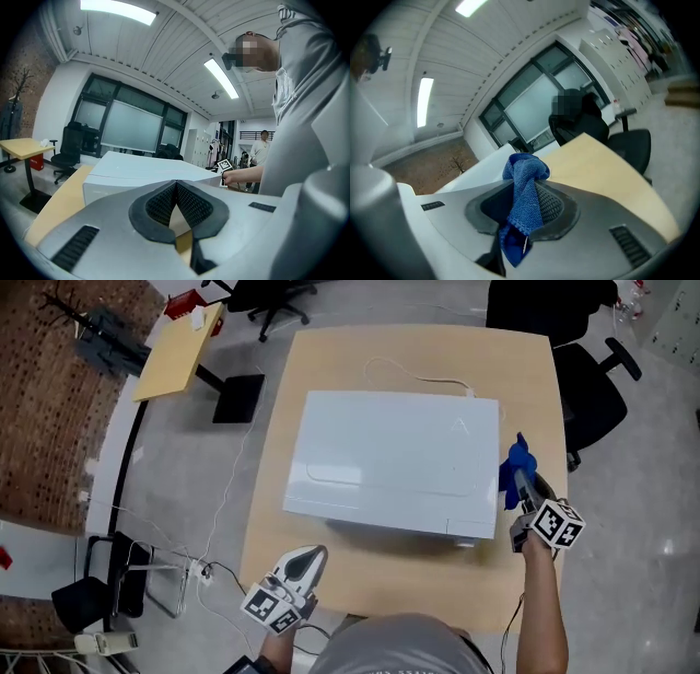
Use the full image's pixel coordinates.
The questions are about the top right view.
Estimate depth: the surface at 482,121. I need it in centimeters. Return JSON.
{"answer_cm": 292.5}

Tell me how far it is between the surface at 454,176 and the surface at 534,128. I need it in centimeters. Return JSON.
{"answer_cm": 305.0}

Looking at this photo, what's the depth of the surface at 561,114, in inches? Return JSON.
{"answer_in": 25.2}

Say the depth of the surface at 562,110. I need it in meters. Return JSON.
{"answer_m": 0.644}

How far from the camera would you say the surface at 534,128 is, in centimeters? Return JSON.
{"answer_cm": 244.7}

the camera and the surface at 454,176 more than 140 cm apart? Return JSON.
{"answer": true}

